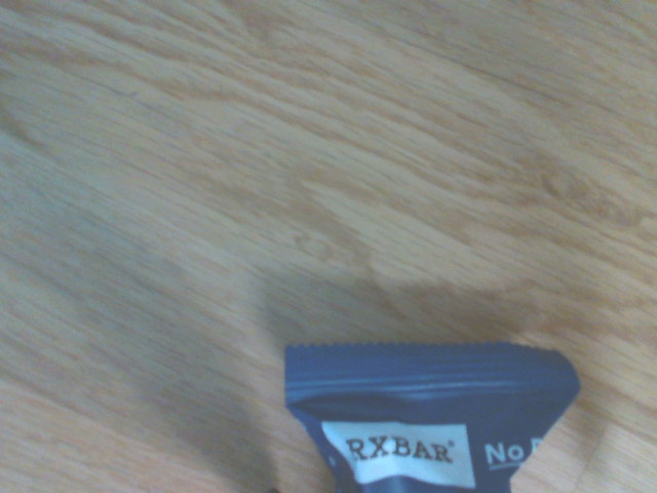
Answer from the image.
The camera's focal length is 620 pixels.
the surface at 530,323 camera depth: 15 centimeters.
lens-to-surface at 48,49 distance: 14 centimeters.
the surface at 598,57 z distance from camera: 15 centimeters.
